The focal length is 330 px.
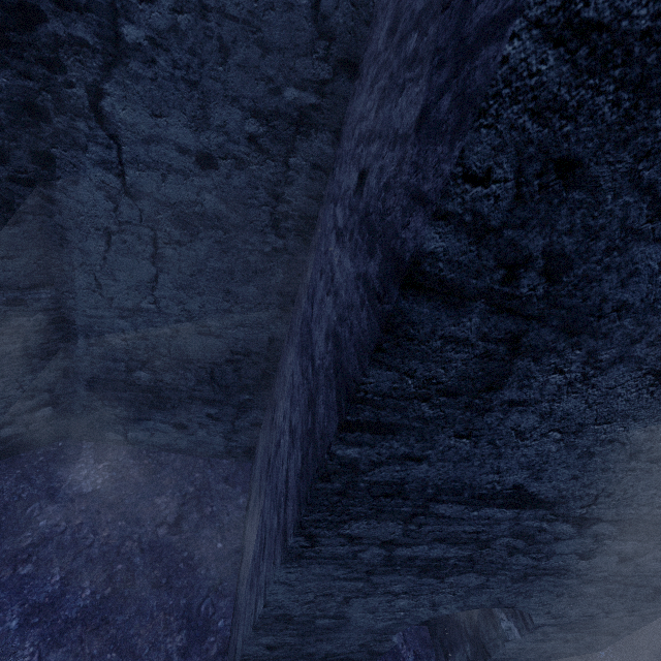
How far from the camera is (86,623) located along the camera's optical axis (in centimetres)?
309

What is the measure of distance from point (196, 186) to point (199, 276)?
885 millimetres

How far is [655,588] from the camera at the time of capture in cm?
246

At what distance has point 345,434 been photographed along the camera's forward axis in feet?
4.22

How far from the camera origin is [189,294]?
3.58 m

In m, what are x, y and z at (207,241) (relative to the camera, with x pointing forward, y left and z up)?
(3.31, 1.24, 0.89)

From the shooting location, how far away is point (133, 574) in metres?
3.49

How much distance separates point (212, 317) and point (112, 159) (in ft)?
5.55

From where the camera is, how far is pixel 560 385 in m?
1.26

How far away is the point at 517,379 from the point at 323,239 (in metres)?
1.82

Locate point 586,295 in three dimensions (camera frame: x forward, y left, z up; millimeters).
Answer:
(1059, -819, 111)

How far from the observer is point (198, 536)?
3977mm

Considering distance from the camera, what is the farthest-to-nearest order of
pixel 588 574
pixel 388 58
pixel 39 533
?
pixel 39 533, pixel 588 574, pixel 388 58

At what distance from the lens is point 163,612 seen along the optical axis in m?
3.31

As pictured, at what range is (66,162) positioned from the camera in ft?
9.39

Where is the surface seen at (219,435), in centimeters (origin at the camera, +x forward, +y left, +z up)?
(468, 157, -148)

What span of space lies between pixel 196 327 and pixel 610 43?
12.4 ft

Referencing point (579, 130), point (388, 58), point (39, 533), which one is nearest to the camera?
point (579, 130)

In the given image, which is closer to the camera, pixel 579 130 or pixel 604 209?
pixel 579 130

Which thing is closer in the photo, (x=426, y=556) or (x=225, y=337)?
(x=426, y=556)

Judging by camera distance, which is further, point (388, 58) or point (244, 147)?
point (244, 147)

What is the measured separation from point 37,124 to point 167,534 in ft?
14.1

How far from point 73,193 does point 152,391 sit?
92.7 inches
